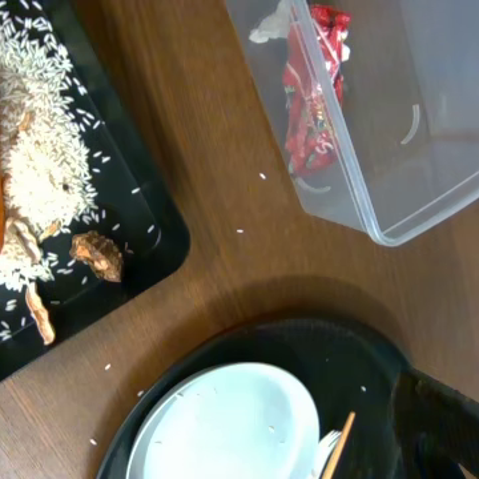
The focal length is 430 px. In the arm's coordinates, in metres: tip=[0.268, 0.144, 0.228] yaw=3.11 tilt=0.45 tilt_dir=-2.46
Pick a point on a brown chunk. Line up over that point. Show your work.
Brown chunk: at (96, 252)
Going straight down, the gripper lands at: (71, 235)
Offset right in the picture ≈ 0.015 m
Offset up in the picture ≈ -0.011 m
Picture right, in the arm's axes = (cos(yaw), sin(yaw)) = (cos(3.11), sin(3.11)) = (-1.000, 0.032)
Picture up, in the arm's axes = (-sin(yaw), cos(yaw)) = (-0.032, -1.000)
Move = offset right * picture right + offset up * picture up = 0.015 * (-1.000, 0.032) + (-0.011) * (-0.032, -1.000) = (-0.015, 0.011) m
Target = tip + move = (0.268, 0.144) + (-0.015, 0.011) = (0.253, 0.155) m
Distance to move = sqrt((-0.015)^2 + 0.011^2) = 0.019 m
Lined up already (within 0.02 m)? 0.019 < 0.02, so yes
